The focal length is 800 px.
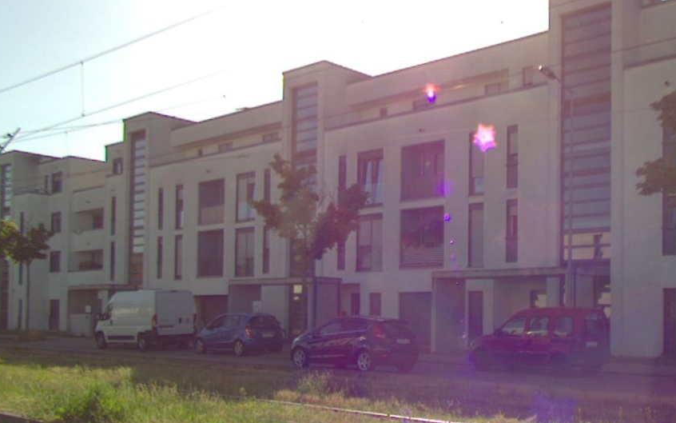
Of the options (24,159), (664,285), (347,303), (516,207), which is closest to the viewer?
(664,285)

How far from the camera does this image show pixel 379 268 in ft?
116

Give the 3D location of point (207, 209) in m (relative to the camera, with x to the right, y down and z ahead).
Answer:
(-6.99, -0.03, 45.50)

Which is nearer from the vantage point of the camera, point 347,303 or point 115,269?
point 347,303

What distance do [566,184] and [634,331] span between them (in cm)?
618

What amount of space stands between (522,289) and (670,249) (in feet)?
23.0

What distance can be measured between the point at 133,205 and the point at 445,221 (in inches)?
998

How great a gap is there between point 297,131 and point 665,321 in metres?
21.8

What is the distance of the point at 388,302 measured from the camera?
34419 millimetres

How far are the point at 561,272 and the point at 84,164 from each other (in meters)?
45.3

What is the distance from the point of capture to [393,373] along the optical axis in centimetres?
1921

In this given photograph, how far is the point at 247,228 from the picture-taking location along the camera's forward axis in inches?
1671

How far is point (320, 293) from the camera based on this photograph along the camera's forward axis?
111 ft

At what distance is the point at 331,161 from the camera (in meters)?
38.1

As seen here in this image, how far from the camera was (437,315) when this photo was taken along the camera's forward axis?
28.3 metres

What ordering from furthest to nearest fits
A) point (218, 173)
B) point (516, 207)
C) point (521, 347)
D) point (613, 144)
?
point (218, 173) > point (516, 207) > point (613, 144) > point (521, 347)

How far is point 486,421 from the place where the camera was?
10.8m

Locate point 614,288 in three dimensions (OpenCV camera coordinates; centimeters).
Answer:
(950, 252, 2639)

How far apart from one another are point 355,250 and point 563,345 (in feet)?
58.5

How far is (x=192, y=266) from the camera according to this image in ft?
151

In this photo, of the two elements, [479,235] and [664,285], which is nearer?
[664,285]

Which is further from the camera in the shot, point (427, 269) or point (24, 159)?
point (24, 159)

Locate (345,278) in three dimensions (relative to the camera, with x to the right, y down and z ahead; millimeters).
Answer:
(413, 2967, 36653)
